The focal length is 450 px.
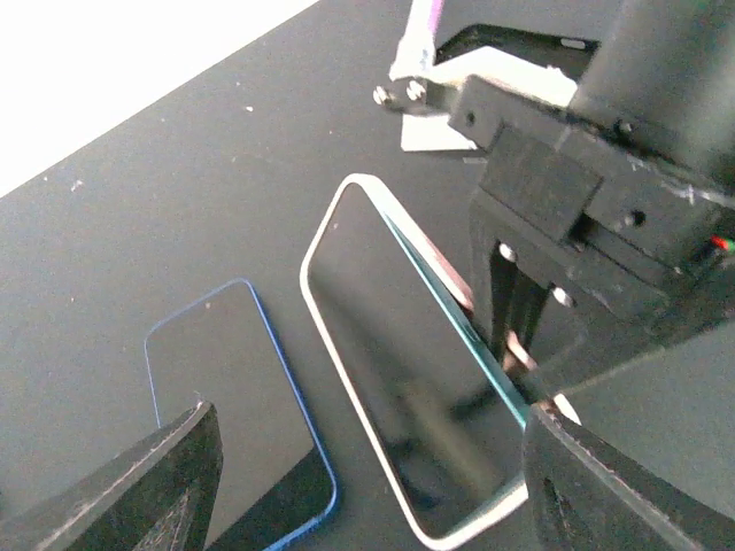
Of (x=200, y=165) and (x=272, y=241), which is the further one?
(x=200, y=165)

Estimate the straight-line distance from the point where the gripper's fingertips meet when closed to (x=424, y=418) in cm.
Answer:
8.1

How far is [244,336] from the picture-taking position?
0.245 m

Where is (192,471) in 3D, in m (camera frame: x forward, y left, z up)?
(0.080, 0.031, -0.034)

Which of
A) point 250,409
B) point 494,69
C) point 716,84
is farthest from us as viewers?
point 250,409

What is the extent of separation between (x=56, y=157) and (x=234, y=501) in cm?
43.7

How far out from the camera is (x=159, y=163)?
1.327 ft

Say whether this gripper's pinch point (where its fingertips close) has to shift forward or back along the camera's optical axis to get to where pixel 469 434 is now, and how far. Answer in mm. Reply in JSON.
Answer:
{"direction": "forward", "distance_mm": 59}

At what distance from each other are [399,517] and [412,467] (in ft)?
0.071

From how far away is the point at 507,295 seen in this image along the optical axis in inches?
5.72

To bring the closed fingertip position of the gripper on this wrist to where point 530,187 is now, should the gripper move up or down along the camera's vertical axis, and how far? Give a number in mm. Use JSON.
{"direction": "up", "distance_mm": 52}

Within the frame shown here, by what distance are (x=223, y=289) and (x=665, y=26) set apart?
0.240m

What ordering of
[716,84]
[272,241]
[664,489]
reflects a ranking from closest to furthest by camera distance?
[664,489]
[716,84]
[272,241]

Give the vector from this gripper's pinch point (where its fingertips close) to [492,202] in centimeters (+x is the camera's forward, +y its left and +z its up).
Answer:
(2.9, -3.3, 5.4)

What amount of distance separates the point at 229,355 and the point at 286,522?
92 mm

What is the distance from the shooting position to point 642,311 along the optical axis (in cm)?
8.6

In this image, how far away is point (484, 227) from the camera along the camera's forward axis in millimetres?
132

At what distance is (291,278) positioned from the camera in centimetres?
27.3

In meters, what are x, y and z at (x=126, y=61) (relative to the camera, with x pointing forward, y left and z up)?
(0.459, 0.249, 0.224)

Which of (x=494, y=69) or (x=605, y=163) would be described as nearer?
(x=605, y=163)

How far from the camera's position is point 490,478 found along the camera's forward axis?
0.486 feet

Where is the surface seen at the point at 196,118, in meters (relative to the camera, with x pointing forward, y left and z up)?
(0.440, 0.169, 0.157)

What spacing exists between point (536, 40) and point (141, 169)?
0.352m

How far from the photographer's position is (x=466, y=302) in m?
0.162

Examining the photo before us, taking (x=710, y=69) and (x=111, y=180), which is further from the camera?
(x=111, y=180)

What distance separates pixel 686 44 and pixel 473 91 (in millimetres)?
42

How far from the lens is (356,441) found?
0.659 feet
